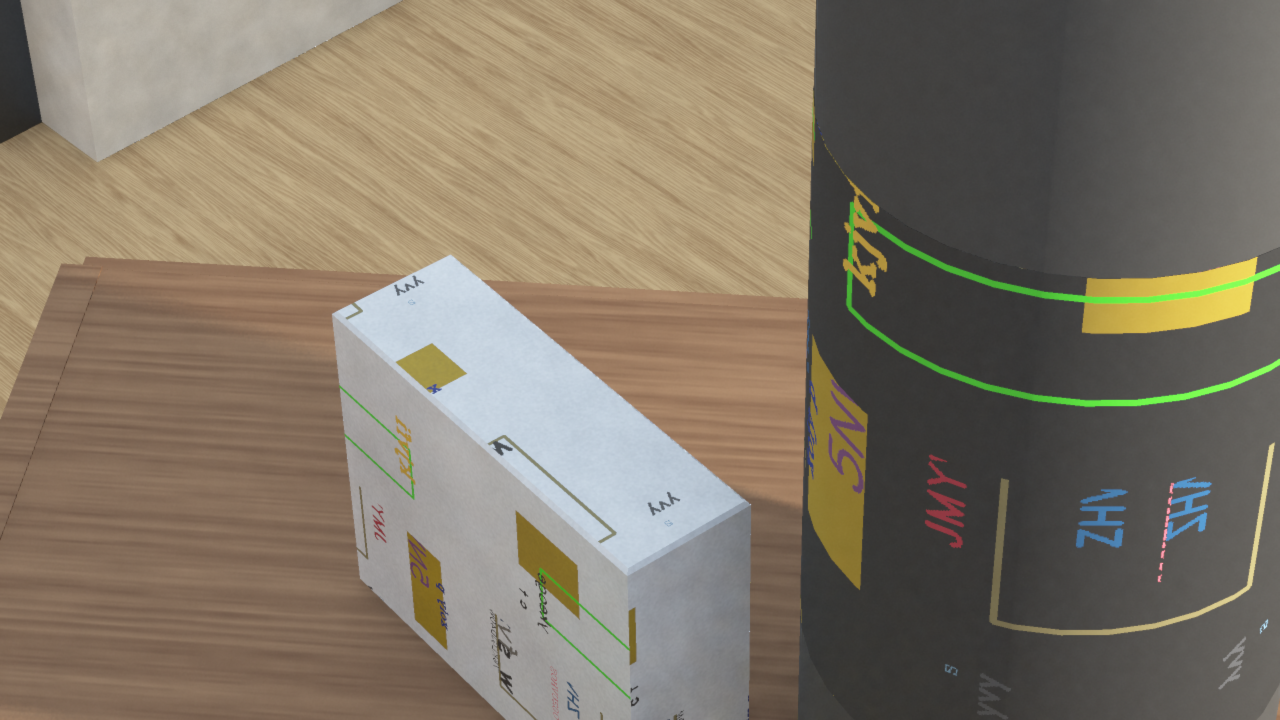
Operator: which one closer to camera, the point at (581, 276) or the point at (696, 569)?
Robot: In the depth comparison of the point at (581, 276) and the point at (696, 569), the closer one is the point at (696, 569).
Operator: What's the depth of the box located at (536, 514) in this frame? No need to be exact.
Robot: The box located at (536, 514) sits 0.55 m from the camera.
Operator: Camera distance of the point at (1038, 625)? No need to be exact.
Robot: Relative to the camera, the point at (1038, 625) sits at a depth of 0.51 m.
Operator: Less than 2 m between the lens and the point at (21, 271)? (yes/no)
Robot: no
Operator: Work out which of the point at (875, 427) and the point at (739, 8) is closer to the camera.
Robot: Of the two, the point at (875, 427) and the point at (739, 8), the one nearest the camera is the point at (875, 427).
